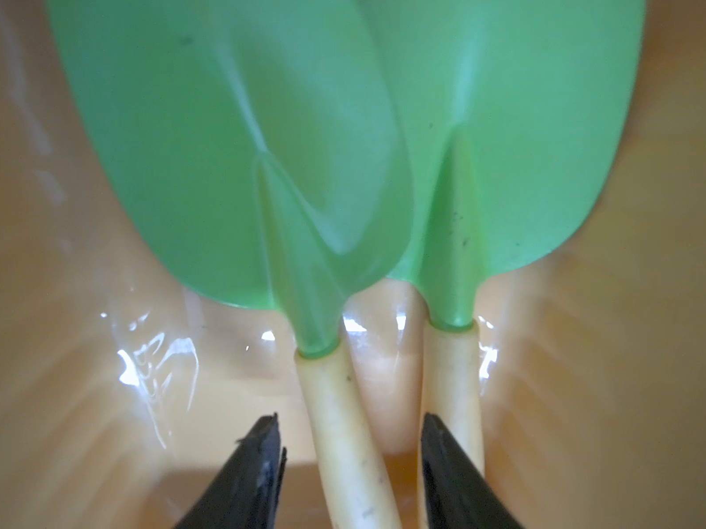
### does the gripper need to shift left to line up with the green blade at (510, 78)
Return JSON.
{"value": false}

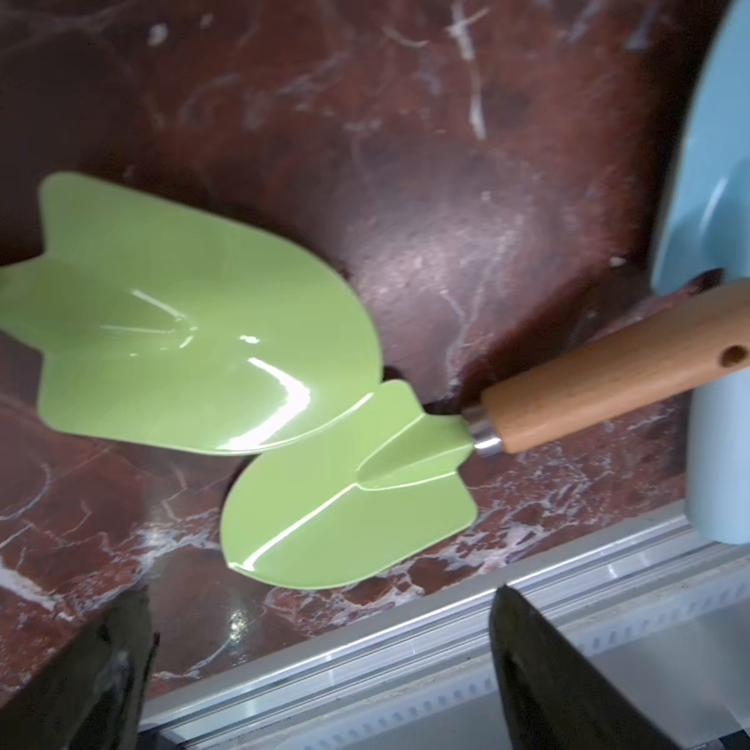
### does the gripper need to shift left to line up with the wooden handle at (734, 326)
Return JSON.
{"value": false}

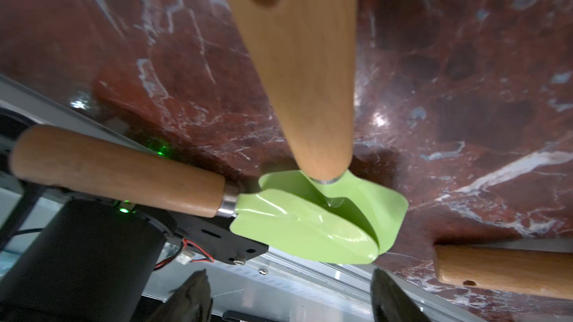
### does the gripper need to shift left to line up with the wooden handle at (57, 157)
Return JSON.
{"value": true}

